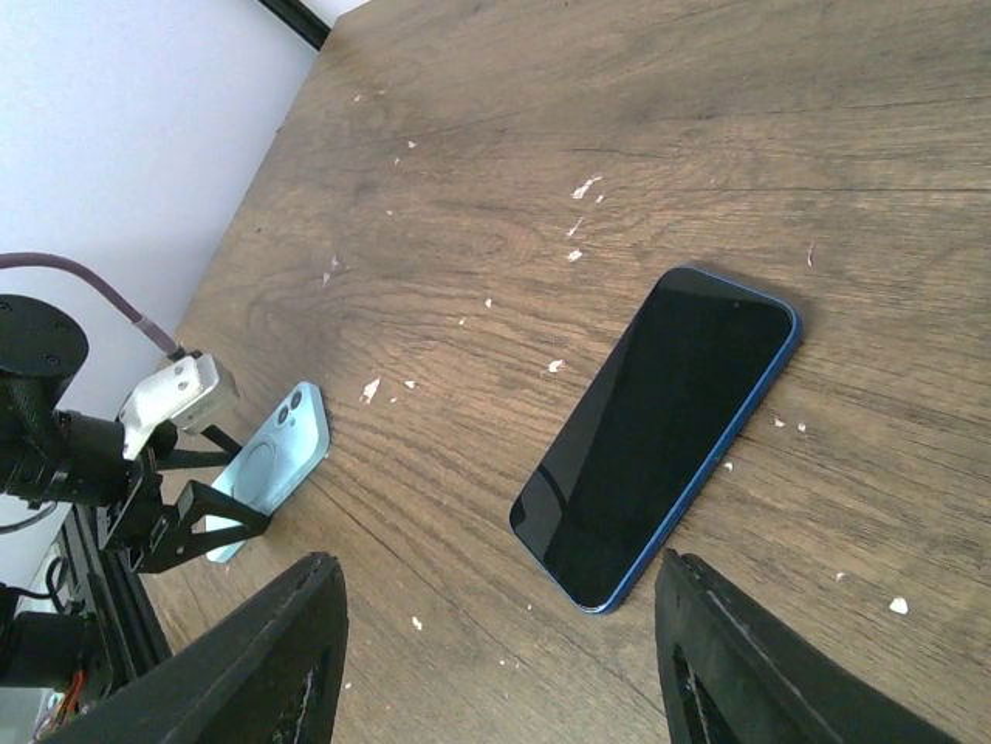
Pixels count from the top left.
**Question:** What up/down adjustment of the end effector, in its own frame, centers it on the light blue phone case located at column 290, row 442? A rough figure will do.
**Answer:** You'd move 7 in down.

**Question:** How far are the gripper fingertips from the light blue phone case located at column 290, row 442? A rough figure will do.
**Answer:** Something like 15 in.

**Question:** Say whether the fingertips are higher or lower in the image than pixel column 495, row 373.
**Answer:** In the image, the fingertips appear lower than pixel column 495, row 373.

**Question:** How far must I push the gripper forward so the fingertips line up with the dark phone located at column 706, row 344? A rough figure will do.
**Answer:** 6 in from the fingertips.

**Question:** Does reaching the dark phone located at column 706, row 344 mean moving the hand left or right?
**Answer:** Right, as far as I can tell.

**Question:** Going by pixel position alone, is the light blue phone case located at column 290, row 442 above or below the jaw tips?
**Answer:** In the picture, the light blue phone case located at column 290, row 442 is above the jaw tips.

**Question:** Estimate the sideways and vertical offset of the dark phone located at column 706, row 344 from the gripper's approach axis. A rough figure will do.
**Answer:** Go 3 in right and 1 in down.

